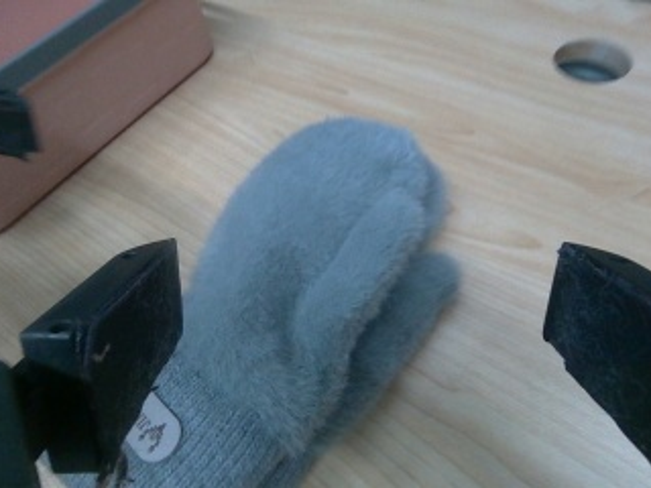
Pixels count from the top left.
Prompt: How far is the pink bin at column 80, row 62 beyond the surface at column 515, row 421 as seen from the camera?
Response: approximately 89 mm

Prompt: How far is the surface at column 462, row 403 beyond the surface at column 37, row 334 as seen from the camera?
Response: approximately 143 mm

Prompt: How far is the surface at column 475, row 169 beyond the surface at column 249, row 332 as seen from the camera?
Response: approximately 84 mm

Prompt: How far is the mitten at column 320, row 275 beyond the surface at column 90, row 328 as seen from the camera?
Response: approximately 140 mm

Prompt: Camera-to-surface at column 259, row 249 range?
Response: approximately 208 mm

